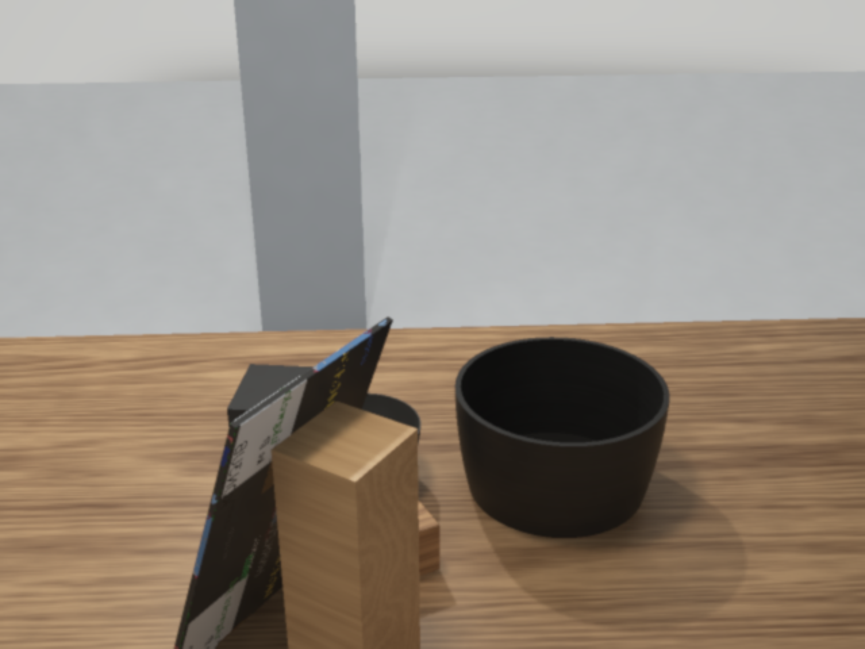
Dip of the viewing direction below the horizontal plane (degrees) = 27
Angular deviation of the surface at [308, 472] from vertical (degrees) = 1
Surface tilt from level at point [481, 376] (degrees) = 87
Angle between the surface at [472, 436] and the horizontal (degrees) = 86
